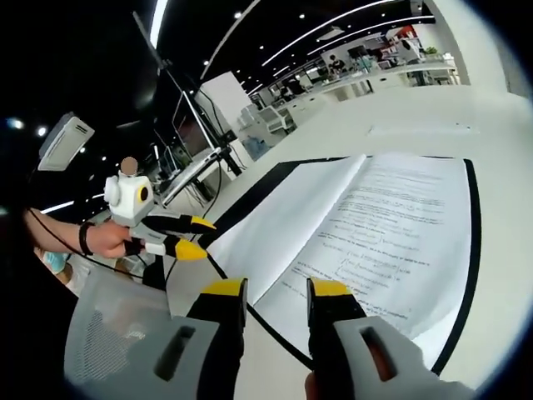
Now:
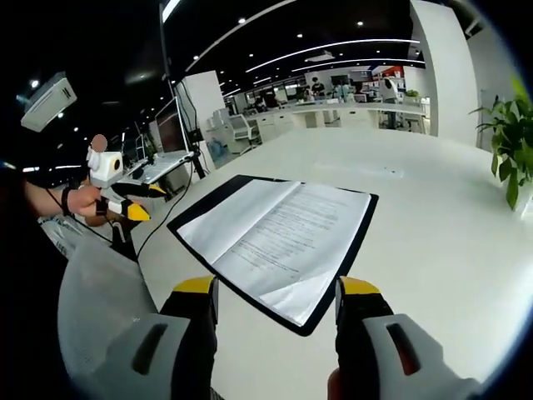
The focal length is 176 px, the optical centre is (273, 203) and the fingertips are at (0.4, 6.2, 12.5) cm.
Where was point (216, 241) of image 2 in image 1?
[260, 263]
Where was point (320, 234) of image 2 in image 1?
[427, 235]
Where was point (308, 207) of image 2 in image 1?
[391, 189]
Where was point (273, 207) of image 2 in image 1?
[339, 199]
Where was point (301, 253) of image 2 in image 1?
[406, 278]
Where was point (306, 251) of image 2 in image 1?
[414, 271]
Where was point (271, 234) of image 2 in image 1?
[347, 246]
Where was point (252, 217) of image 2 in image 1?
[310, 219]
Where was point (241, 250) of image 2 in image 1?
[298, 281]
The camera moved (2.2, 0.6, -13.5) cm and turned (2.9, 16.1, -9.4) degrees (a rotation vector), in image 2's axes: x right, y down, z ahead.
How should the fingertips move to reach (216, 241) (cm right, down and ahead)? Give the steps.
Same point in image 1: (260, 263)
Lens distortion: small
Without the rotation = (260, 263) rotated by (-2.9, -16.1, 9.4) degrees = (196, 270)
Shift in y = 270 − 241 = 29 px
Pixels from centre = 270 − 203 = 67 px
Depth = (focal length × move down − pixels from centre × move ahead) ÷ shift = (176 × 0.6 − 67 × (-13.5)) ÷ 29 = (105.6 − (-904.5)) ÷ 29 = 1010.1 ÷ 29 = 34.8 cm
Right of the camera ≈ -11.8 cm
Down from the camera ≈ 7.8 cm
From the fingertips = (right, down, depth) − fingertips = (-11.8, 7.8, 34.8) − (0.4, 6.2, 12.5) = (-12.2, 1.6, 22.3) cm
If I closed now, would that point be between the fingertips? no
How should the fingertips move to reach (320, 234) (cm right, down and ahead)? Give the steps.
Same point in image 1: (427, 235)
Lens distortion: too large to triangulate
Estimated depth ≈ 28.7 cm
Right of the camera ≈ 7.9 cm
Down from the camera ≈ 5.2 cm
From the fingertips = (right, down, depth) − fingertips = (7.9, 5.2, 28.7) − (0.4, 6.2, 12.5) = (7.5, -1.0, 16.2) cm
If I closed now, would that point be between the fingertips? no
